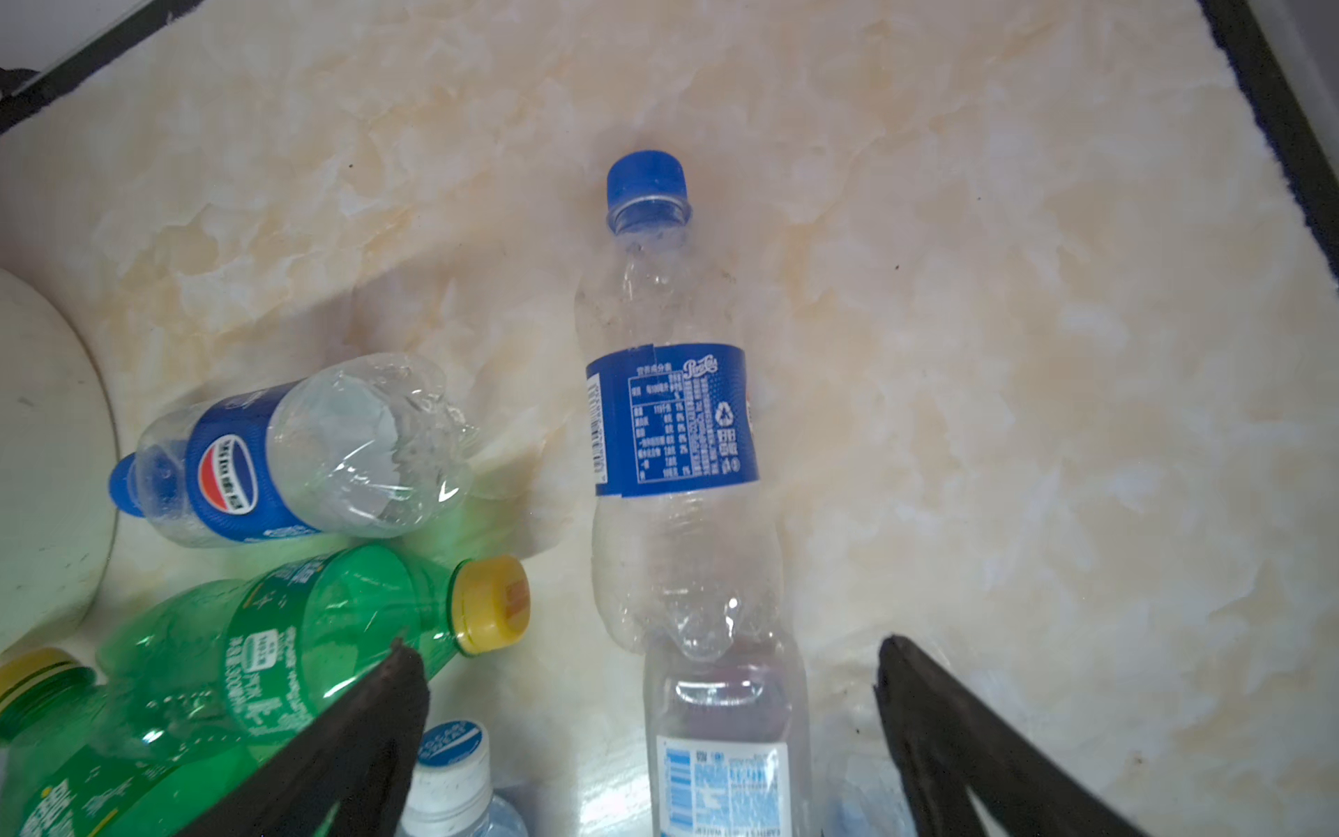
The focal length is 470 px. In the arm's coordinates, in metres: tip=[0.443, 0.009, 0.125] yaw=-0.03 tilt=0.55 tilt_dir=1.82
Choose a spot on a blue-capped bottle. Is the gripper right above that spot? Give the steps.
Blue-capped bottle: at (685, 562)
Going straight down, the gripper lands at: (670, 587)
Error right in the image ≈ 0.004 m
Error up in the image ≈ 0.007 m
Image right, in the arm's axes = (cos(yaw), sin(yaw)) = (cos(-0.03), sin(-0.03)) = (1.000, -0.030)
Image up, in the arm's axes = (-sin(yaw), cos(yaw)) = (0.030, 1.000)
Move = error right × image right + error up × image up = 0.004 × (1.000, -0.030) + 0.007 × (0.030, 1.000) = (0.004, 0.007) m
Target = tip + move = (0.443, 0.009) + (0.004, 0.007) = (0.447, 0.016) m
Distance to move = √(0.004² + 0.007²) = 0.008 m
Lined up (within 0.02 m)? 0.008 < 0.02, so yes
